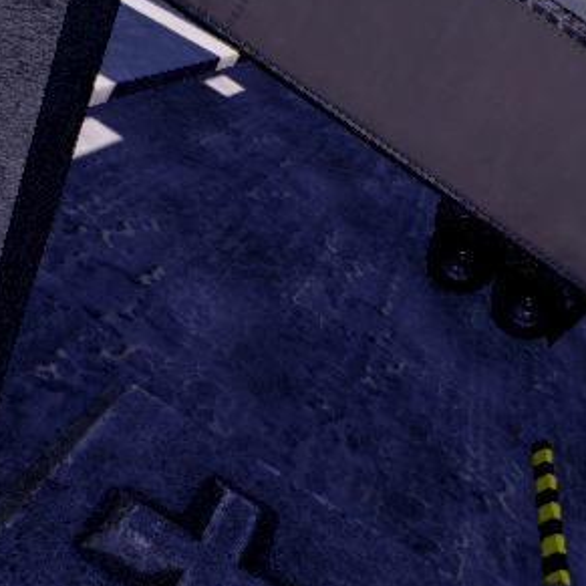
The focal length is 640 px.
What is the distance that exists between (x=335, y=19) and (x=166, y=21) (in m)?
4.64

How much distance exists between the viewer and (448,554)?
18.8 ft

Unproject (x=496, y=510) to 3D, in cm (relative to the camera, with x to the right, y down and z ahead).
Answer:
(206, 222, 661)

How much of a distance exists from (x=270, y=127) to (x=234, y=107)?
2.49 feet

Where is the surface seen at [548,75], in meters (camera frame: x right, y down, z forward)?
(3.38, -2.89, 8.65)

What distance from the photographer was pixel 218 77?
41.7ft

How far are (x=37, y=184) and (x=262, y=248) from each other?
6.42 m

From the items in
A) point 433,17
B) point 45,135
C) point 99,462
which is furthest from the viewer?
point 433,17

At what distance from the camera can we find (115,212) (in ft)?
23.5

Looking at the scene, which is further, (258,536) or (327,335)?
(327,335)

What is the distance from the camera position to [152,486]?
5.26 feet

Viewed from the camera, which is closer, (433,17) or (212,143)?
(433,17)

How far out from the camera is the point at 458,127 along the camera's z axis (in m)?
9.21

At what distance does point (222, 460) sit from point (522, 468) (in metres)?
6.56

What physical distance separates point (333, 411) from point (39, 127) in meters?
5.12

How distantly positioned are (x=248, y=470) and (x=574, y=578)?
594 centimetres

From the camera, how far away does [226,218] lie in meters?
8.39

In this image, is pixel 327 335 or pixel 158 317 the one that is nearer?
pixel 158 317

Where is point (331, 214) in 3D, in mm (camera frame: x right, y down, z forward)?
(589, -1258, 10334)

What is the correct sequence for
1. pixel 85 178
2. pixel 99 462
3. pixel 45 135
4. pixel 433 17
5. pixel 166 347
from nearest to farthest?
pixel 99 462
pixel 45 135
pixel 166 347
pixel 85 178
pixel 433 17

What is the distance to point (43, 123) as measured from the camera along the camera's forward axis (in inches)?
67.7

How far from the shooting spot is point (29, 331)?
517cm

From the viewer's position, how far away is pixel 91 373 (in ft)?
17.0
